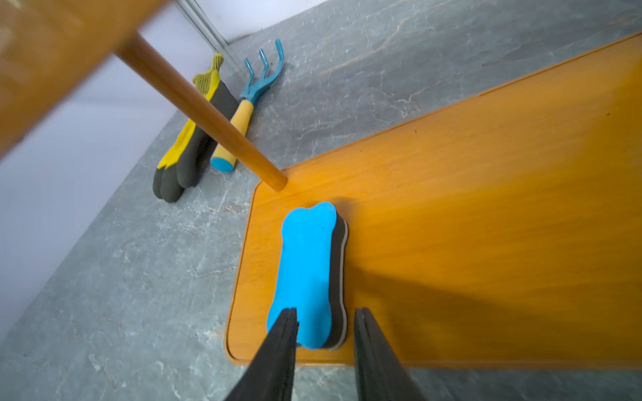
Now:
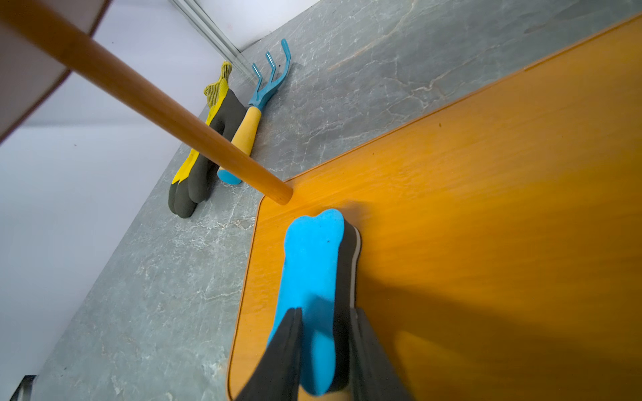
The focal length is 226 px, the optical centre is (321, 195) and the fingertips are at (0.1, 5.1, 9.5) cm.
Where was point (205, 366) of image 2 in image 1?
[199, 334]
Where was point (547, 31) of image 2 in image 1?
[497, 67]
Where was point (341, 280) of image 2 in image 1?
[333, 261]
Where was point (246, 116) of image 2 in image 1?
[239, 108]
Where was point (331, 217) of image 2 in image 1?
[325, 208]
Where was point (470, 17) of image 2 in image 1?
[443, 47]
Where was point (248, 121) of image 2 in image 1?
[241, 113]
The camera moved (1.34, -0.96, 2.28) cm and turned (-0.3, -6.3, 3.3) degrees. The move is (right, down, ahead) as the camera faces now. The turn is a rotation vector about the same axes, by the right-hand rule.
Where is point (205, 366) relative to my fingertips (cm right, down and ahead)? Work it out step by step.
Same point in image 1: (199, 334)
Lens distortion: small
Without the rotation = (199, 334) rotated by (0.3, 6.3, -3.3) degrees = (237, 331)
Shift in y = 331 - 366 = -35 px
Pixels from centre = 331 - 195 = 136 px
Depth = (focal length * move down - pixels from centre * move ahead) / shift = (226 * (-0.96) - 136 * 2.28) / (-35) = (-216.96 - 310.08) / (-35) = -527.04 / (-35) = 15.1 cm
Right of the camera: about -7.8 cm
Down from the camera: about 10.7 cm
From the fingertips = (right, down, depth) - fingertips = (-7.8, 10.7, 15.1) - (0.1, 5.1, 9.5) = (-7.9, 5.6, 5.6) cm
Between the fingers? no
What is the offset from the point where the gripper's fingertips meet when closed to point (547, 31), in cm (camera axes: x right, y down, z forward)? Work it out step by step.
Same point in image 1: (497, 67)
Lens distortion: small
Without the rotation = (497, 67) rotated by (0.3, 6.3, -3.3) degrees = (533, 41)
Shift in x = 533 - 547 = -14 px
Pixels from centre = 533 - 321 = 212 px
Depth = (focal length * move right - pixels from centre * move ahead) / shift = (226 * 1.34 - 212 * 2.28) / (-14) = (302.84 - 483.36) / (-14) = -180.52 / (-14) = 12.9 cm
Right of the camera: about 13.0 cm
Down from the camera: about -8.8 cm
From the fingertips = (right, down, depth) - fingertips = (13.0, -8.8, 12.9) - (0.1, 5.1, 9.5) = (12.9, -13.9, 3.4) cm
Between the fingers? no
